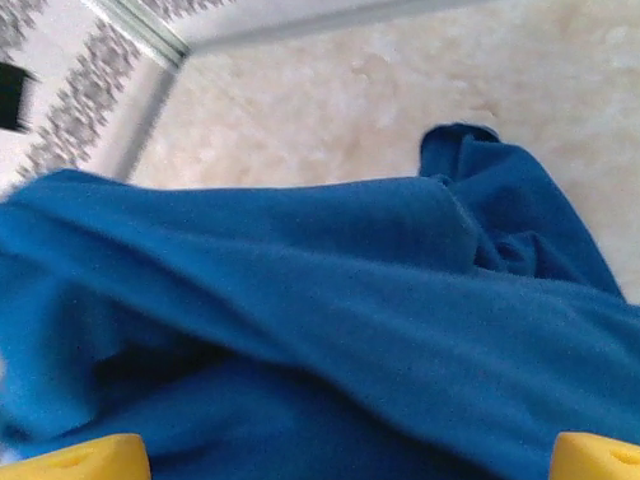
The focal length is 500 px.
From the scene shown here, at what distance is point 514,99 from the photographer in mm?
393

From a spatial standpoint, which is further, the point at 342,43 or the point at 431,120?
the point at 342,43

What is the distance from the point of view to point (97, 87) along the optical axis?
0.753 meters

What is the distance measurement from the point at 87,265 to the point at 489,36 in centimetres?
42.6

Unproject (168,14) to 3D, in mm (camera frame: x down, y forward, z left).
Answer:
(-324, 750, 217)

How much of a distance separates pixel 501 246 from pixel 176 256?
0.257 metres

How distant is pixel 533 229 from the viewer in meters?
0.323

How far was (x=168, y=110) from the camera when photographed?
736mm

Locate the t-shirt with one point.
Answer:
(359, 343)

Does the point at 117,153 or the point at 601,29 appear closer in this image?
the point at 601,29

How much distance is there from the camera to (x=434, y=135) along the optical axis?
40.4 cm

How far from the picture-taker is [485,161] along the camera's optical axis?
1.177ft

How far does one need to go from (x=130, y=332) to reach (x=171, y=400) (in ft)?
0.058

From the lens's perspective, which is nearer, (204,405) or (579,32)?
(204,405)

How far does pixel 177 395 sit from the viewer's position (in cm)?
11.2

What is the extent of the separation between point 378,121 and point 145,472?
42.0 cm

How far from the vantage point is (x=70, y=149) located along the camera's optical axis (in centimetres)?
73.5

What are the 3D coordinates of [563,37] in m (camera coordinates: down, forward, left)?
(-0.159, 0.390, -0.191)
